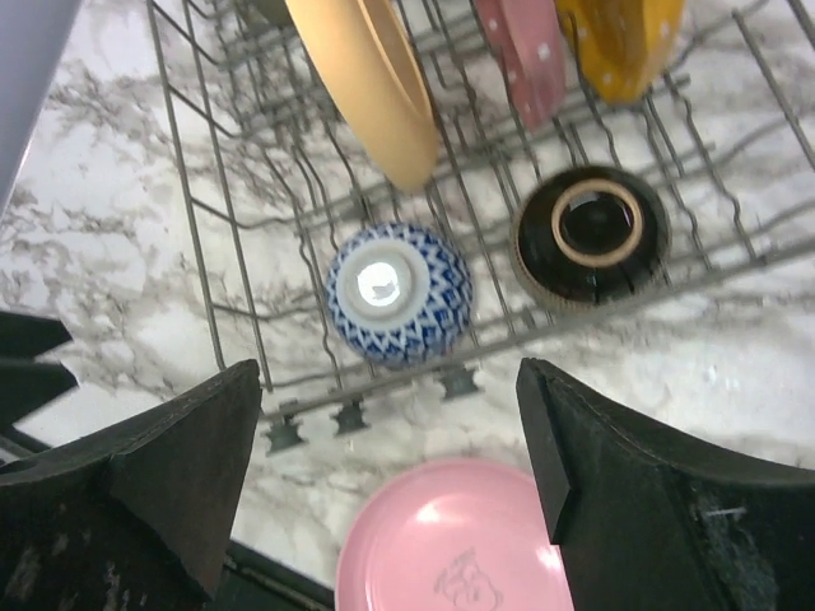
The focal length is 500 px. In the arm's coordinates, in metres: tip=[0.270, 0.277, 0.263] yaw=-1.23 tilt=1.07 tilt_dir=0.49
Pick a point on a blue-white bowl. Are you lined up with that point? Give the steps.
Blue-white bowl: at (397, 283)
Going straight down, the gripper lands at: (476, 388)
Offset right in the picture ≈ -0.054 m
Offset up in the picture ≈ 0.073 m
Picture right, in the arm's axes = (cos(yaw), sin(yaw)) = (cos(-1.23), sin(-1.23)) = (0.334, -0.942)
Picture up, in the arm's axes = (-sin(yaw), cos(yaw)) = (0.942, 0.334)
Move = offset right × picture right + offset up × picture up = -0.054 × (0.334, -0.942) + 0.073 × (0.942, 0.334) = (0.051, 0.075) m
New position = tip + move = (0.270, 0.277) + (0.051, 0.075) = (0.321, 0.352) m
Distance to move = √(0.051² + 0.075²) = 0.091 m
Lined up (within 0.02 m)? 0.091 ≥ 0.02, so no
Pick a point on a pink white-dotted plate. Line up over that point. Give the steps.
Pink white-dotted plate: at (522, 28)
Going straight down, the gripper lands at: (476, 388)
Offset right in the picture ≈ 0.042 m
Offset up in the picture ≈ 0.179 m
Picture right, in the arm's axes = (cos(yaw), sin(yaw)) = (cos(-1.23), sin(-1.23)) = (0.334, -0.942)
Picture up, in the arm's axes = (-sin(yaw), cos(yaw)) = (0.942, 0.334)
Move = offset right × picture right + offset up × picture up = 0.042 × (0.334, -0.942) + 0.179 × (0.942, 0.334) = (0.183, 0.020) m
New position = tip + move = (0.270, 0.277) + (0.183, 0.020) = (0.453, 0.297) m
Distance to move = √(0.183² + 0.020²) = 0.184 m
Already lined up (within 0.02 m)? 0.184 ≥ 0.02, so no
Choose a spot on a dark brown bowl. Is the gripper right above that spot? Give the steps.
Dark brown bowl: at (590, 229)
Going straight down, the gripper lands at: (476, 388)
Offset right in the picture ≈ 0.073 m
Offset up in the picture ≈ 0.096 m
Picture right, in the arm's axes = (cos(yaw), sin(yaw)) = (cos(-1.23), sin(-1.23)) = (0.334, -0.942)
Picture up, in the arm's axes = (-sin(yaw), cos(yaw)) = (0.942, 0.334)
Move = offset right × picture right + offset up × picture up = 0.073 × (0.334, -0.942) + 0.096 × (0.942, 0.334) = (0.115, -0.037) m
New position = tip + move = (0.270, 0.277) + (0.115, -0.037) = (0.385, 0.240) m
Distance to move = √(0.115² + (-0.037)²) = 0.121 m
Lined up (within 0.02 m)? 0.121 ≥ 0.02, so no
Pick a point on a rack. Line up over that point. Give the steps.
Rack: at (278, 181)
Going straight down, the gripper lands at: (476, 388)
Offset right in the picture ≈ -0.188 m
Offset up in the picture ≈ 0.195 m
Picture right, in the arm's axes = (cos(yaw), sin(yaw)) = (cos(-1.23), sin(-1.23)) = (0.334, -0.942)
Picture up, in the arm's axes = (-sin(yaw), cos(yaw)) = (0.942, 0.334)
Move = offset right × picture right + offset up × picture up = -0.188 × (0.334, -0.942) + 0.195 × (0.942, 0.334) = (0.121, 0.242) m
New position = tip + move = (0.270, 0.277) + (0.121, 0.242) = (0.391, 0.519) m
Distance to move = √(0.121² + 0.242²) = 0.271 m
Already lined up (within 0.02 m)? 0.271 ≥ 0.02, so no
